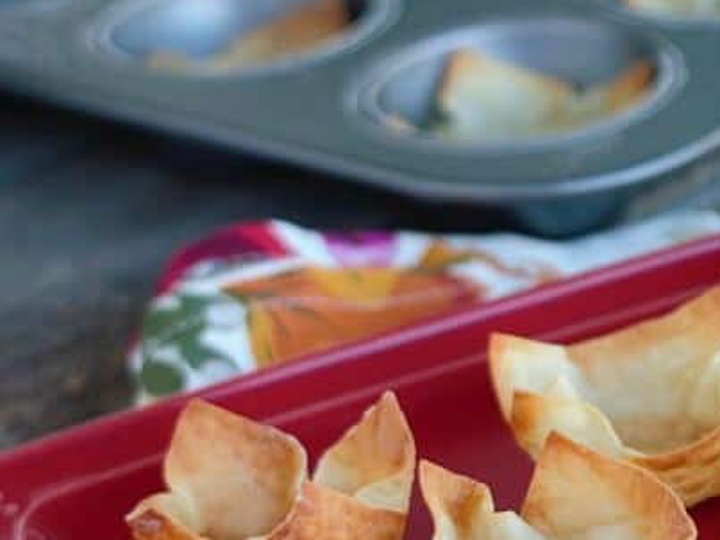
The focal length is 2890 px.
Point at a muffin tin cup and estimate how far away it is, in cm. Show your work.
Pixel: (524, 49)
Edges: (352, 95), (681, 59)
Apparent span = sqrt((681 - 352)**2 + (95 - 59)**2) = 331 px
Physical span ~ 7.2 cm
Depth = focal length * physical span / apparent span = 2890 * 7.2 / 331 = 62.9 cm
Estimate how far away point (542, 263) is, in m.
0.568
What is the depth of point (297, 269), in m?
0.561
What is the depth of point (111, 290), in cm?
60.4
